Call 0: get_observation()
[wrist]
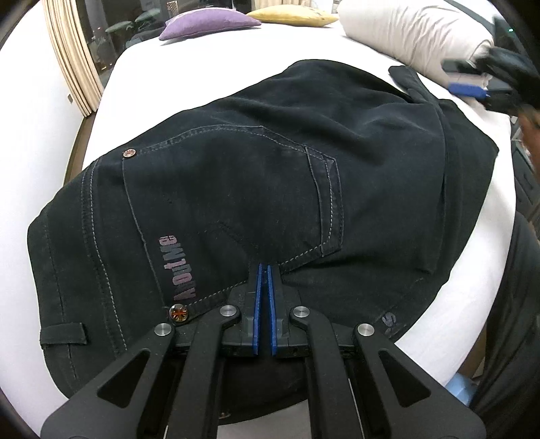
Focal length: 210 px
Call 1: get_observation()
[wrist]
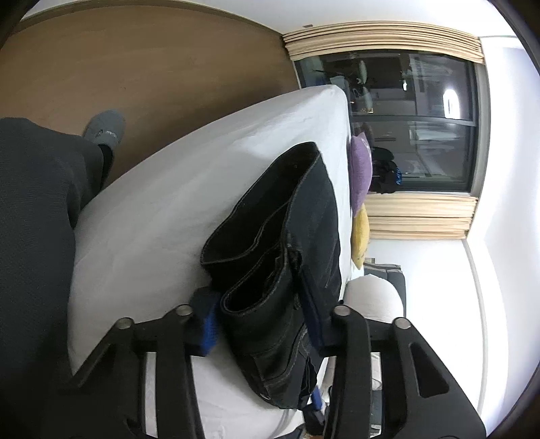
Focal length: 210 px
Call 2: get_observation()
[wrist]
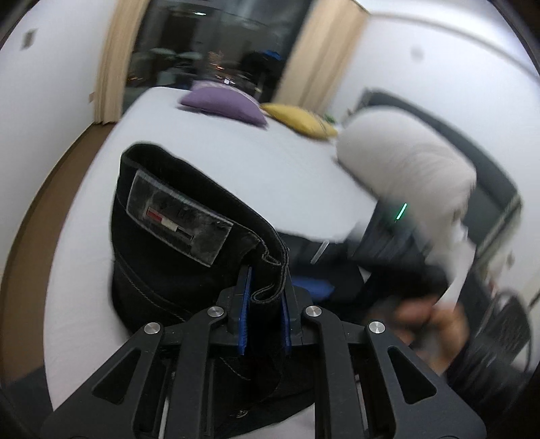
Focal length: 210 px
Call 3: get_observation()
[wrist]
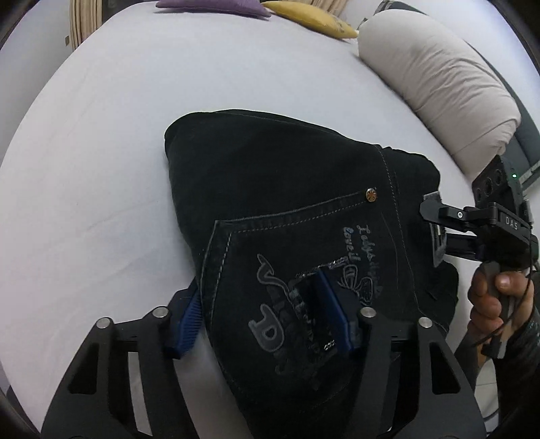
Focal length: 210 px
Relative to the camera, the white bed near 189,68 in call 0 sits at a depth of 30.4 centimeters.
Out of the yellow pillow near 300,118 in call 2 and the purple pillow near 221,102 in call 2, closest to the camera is the purple pillow.
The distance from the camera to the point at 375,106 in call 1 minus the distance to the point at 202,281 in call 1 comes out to 228.2 centimeters.
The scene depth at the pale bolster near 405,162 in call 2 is 61.8 centimeters.
